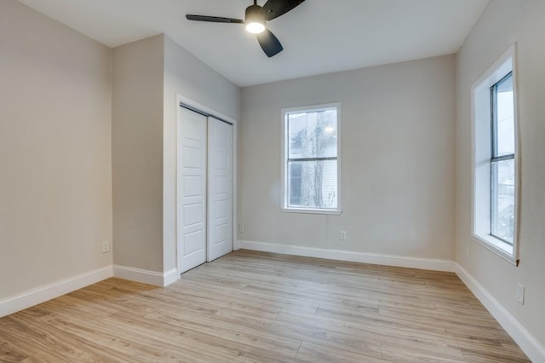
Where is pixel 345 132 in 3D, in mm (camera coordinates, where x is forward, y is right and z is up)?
(3754, 1085, 729)

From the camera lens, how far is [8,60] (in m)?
2.22

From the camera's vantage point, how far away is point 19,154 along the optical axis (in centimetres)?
228

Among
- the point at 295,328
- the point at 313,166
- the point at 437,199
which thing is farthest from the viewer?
the point at 313,166

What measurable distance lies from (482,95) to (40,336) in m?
4.47

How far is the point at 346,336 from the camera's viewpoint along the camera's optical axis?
192 cm

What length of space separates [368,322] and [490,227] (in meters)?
1.67

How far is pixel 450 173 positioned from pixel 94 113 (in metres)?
4.43

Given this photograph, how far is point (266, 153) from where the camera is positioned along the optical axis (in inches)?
167

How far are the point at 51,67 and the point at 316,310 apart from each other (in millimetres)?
3508

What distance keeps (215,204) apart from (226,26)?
2356 mm

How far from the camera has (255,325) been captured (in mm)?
2049

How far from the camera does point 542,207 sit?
1.60 meters

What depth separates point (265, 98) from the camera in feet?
14.0

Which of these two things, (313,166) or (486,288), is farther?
(313,166)

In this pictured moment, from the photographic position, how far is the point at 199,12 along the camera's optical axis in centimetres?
247

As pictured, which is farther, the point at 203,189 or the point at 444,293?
the point at 203,189

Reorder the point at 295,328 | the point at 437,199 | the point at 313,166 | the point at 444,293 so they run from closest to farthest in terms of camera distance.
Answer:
1. the point at 295,328
2. the point at 444,293
3. the point at 437,199
4. the point at 313,166

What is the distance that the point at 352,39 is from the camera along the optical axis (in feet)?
9.59

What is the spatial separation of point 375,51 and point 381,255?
272 centimetres

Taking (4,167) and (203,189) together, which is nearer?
(4,167)

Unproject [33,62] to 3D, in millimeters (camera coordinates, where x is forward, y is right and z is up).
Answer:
(2391, -2266, 1127)

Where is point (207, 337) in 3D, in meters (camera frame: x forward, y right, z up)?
(1.89, -0.49, -1.17)
